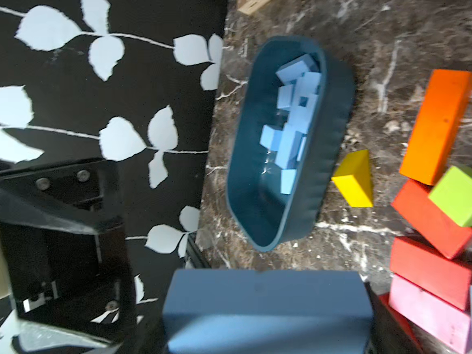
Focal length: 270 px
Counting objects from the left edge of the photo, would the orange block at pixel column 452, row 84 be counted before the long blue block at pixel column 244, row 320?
no
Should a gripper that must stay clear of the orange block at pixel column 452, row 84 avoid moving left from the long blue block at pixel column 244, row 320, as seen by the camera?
no
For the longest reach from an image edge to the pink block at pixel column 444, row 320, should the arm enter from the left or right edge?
left
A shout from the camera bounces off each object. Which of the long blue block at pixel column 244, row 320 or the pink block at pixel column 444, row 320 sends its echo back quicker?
the long blue block
